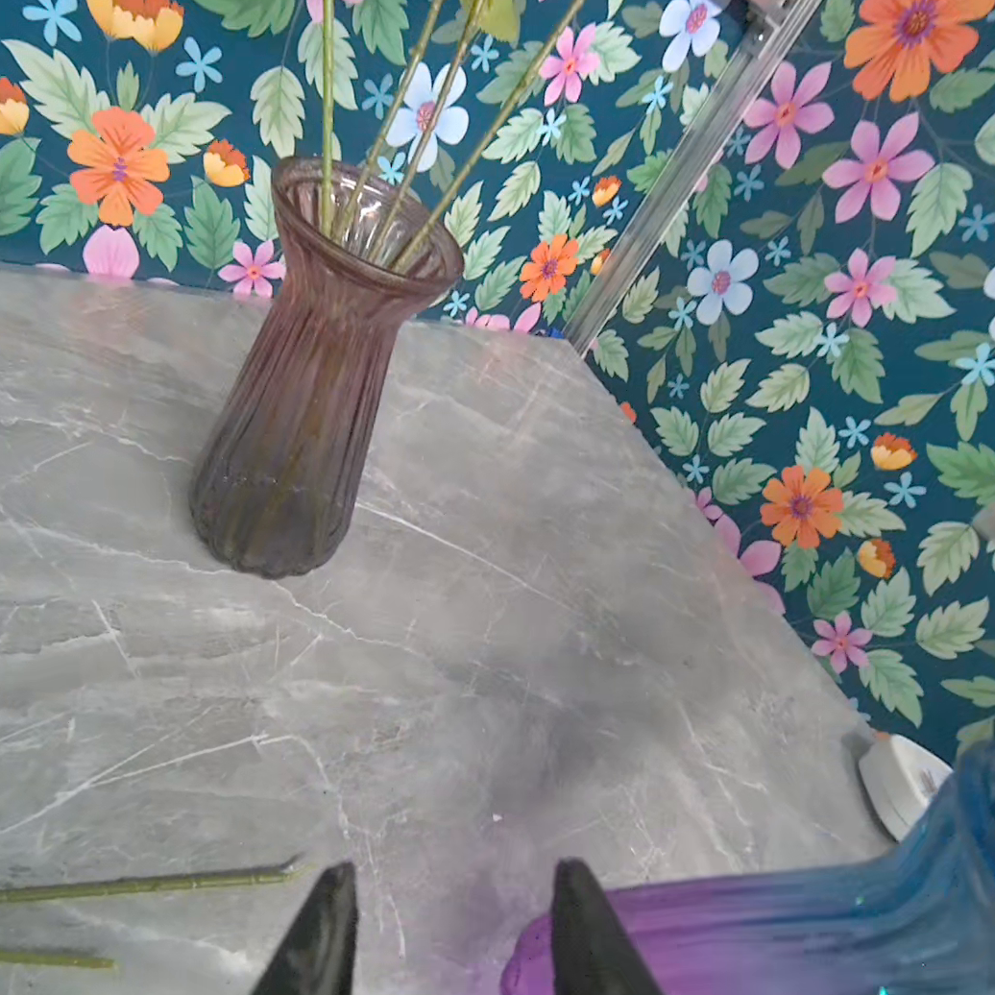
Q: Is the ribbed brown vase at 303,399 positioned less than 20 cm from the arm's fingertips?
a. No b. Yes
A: a.
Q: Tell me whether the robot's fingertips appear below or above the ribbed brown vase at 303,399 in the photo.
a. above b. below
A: b.
